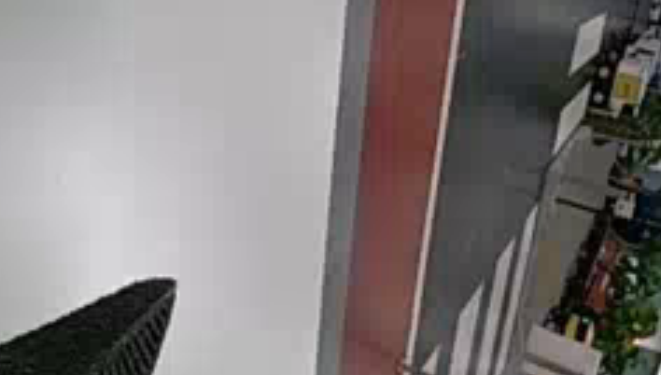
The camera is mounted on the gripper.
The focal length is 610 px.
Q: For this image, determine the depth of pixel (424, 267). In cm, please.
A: 362.3 centimeters
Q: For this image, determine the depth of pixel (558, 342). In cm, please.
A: 722.0 centimeters
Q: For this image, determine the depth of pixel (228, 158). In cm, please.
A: 39.2 centimeters
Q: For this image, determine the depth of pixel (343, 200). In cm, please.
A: 248.3 centimeters
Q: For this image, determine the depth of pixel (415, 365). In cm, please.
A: 407.1 centimeters
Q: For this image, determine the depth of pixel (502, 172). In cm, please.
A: 472.6 centimeters
